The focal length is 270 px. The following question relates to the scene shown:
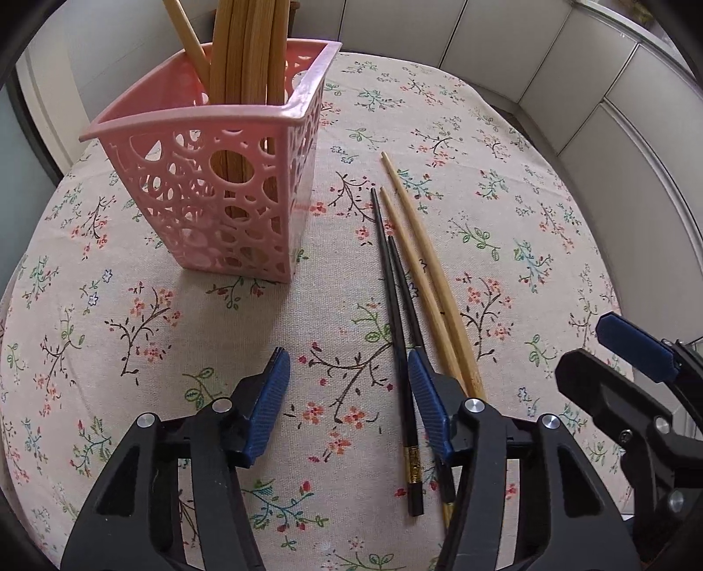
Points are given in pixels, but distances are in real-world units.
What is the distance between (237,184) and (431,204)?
0.144 m

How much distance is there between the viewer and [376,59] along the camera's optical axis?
267 millimetres

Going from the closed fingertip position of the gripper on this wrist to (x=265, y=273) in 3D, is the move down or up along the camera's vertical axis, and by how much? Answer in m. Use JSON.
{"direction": "up", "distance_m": 0.042}

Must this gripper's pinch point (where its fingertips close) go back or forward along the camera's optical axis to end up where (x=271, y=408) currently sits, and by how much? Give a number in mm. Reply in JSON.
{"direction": "back", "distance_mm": 41}

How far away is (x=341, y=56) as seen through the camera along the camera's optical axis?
25.8cm

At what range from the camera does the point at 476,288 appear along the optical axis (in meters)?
0.160

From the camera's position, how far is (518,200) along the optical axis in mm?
209

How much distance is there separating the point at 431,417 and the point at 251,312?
9.8 centimetres

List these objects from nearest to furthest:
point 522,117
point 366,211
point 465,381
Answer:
point 465,381
point 366,211
point 522,117

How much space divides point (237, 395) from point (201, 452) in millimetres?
29

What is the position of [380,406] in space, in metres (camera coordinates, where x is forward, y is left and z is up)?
(0.123, -0.014, -0.058)

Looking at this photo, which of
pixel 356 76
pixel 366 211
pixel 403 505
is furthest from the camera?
pixel 356 76

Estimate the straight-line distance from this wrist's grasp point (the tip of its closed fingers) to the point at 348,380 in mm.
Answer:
11

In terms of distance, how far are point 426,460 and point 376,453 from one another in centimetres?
2.8

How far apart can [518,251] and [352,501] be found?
0.661 feet

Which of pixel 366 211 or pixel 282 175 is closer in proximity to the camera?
pixel 282 175

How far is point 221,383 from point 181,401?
0.98 inches

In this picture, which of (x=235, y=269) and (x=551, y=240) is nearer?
(x=235, y=269)

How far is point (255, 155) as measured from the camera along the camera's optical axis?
0.064m

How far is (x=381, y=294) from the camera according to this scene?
0.486ft

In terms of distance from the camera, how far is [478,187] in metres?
0.203

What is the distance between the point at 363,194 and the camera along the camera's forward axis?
175 mm

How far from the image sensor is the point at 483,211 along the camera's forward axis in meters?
0.191

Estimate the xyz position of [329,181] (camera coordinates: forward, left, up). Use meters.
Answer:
(0.176, 0.015, 0.073)

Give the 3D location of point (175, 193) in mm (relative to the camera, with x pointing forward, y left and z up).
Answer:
(78, 63, 34)

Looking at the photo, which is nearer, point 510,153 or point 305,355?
point 305,355

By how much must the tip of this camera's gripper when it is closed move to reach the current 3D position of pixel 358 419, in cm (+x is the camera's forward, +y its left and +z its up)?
(-1.1, -0.4, -2.8)
